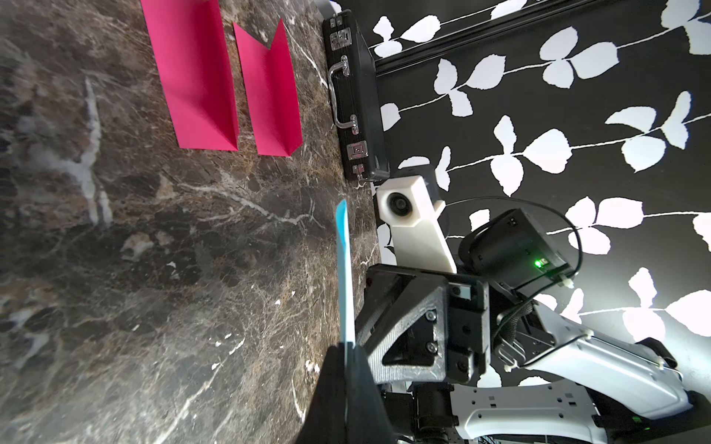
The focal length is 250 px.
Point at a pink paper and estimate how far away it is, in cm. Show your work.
Location: (186, 31)
Opposite edges: (161, 80), (229, 67)
Span in pixels = sqrt((229 - 161)^2 + (80 - 67)^2) = 69 px
Physical span: about 4.9 cm
Depth = focal length * physical span / span in pixels = 250 * 4.9 / 69 = 17.8 cm
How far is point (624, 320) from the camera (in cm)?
61.2
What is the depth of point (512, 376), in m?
0.695
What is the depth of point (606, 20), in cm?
59.1
